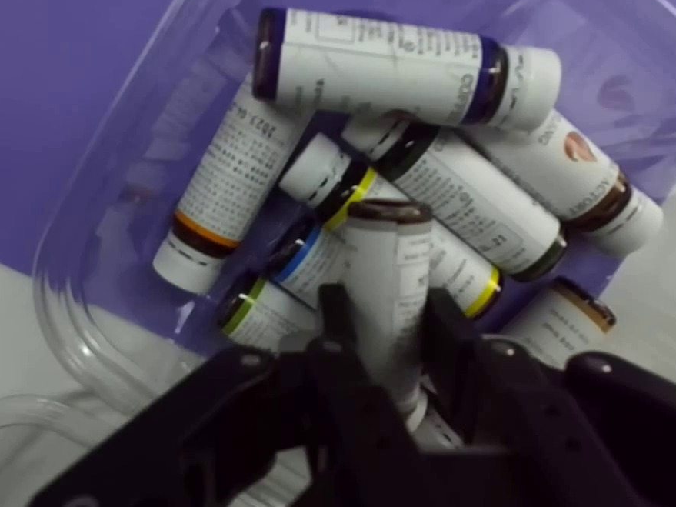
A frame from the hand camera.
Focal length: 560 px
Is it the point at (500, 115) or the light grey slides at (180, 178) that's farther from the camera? Light grey slides not found
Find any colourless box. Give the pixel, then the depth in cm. (54, 311), 19.8 cm
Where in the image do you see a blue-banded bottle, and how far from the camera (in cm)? (397, 69), 14.4 cm
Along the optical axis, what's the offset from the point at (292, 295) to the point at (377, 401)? Approx. -8.8 cm
